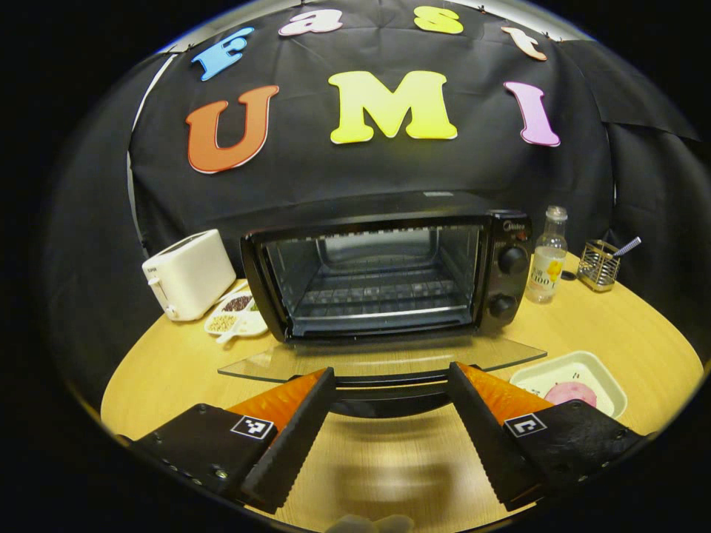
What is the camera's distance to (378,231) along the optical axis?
0.225m

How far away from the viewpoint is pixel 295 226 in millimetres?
230

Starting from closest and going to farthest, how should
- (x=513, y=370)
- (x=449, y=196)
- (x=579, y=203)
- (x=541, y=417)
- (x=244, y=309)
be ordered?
(x=541, y=417) → (x=513, y=370) → (x=449, y=196) → (x=244, y=309) → (x=579, y=203)

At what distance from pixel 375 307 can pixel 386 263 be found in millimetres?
146

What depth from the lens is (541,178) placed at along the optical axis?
49.0 centimetres

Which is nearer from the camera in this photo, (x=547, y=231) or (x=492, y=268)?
(x=492, y=268)

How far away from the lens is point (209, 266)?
0.457 metres

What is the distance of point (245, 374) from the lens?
0.897ft

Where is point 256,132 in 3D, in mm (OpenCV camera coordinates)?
(-278, -394, 492)

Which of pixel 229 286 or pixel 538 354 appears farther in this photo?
pixel 229 286

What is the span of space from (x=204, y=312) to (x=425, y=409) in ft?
1.523

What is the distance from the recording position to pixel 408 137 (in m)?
0.498

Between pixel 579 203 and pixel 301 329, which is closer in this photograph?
pixel 301 329

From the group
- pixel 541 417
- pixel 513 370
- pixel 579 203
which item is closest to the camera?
pixel 541 417

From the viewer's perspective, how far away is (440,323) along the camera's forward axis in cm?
27.2

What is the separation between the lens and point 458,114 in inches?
17.99

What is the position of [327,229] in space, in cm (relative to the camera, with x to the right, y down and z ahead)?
(-2.8, -4.0, 22.8)

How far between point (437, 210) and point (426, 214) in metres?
0.014

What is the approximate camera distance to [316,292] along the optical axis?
36.3cm

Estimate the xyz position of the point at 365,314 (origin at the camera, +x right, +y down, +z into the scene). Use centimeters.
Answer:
(1.2, 7.3, 30.9)

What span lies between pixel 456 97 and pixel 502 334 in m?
0.655

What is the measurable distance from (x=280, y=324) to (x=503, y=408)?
0.275 meters

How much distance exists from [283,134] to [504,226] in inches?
22.37
